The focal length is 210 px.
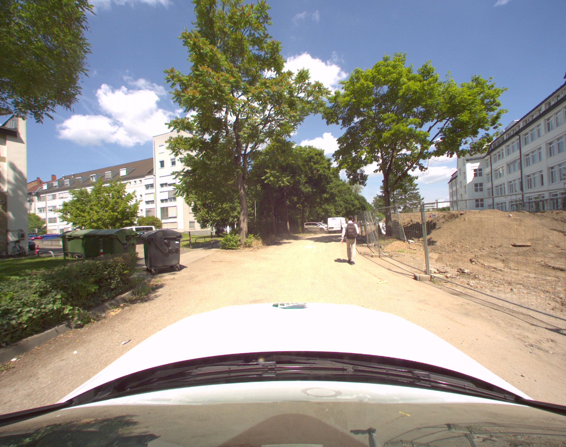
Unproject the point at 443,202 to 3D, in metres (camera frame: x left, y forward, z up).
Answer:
(-3.47, 4.69, 0.43)

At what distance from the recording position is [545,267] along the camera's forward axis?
6001 mm

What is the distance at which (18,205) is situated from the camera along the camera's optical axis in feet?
43.4

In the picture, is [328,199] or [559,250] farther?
[328,199]

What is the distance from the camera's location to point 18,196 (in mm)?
13251

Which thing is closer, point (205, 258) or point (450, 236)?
point (205, 258)

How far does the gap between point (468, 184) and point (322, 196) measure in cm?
5610

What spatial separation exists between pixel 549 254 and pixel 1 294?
14.7 m

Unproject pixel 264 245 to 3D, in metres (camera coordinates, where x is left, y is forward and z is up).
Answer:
(1.53, 14.41, -1.56)

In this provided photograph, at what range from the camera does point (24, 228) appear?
13420 millimetres

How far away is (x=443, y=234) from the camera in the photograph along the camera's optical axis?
40.2 feet

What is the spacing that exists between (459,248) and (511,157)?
171ft

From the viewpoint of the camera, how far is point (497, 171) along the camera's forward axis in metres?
51.1

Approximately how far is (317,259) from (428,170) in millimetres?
10148

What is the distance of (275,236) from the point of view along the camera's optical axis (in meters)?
18.6

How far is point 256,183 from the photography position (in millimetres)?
17192

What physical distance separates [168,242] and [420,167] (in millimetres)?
15353

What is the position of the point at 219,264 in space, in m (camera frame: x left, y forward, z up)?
(2.65, 8.29, -1.64)

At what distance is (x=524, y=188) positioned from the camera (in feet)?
131

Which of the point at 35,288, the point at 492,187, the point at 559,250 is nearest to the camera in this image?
the point at 35,288

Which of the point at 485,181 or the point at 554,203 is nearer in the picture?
the point at 554,203

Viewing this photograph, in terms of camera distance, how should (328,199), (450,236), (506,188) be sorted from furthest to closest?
(506,188)
(328,199)
(450,236)

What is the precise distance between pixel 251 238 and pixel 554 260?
12345 mm
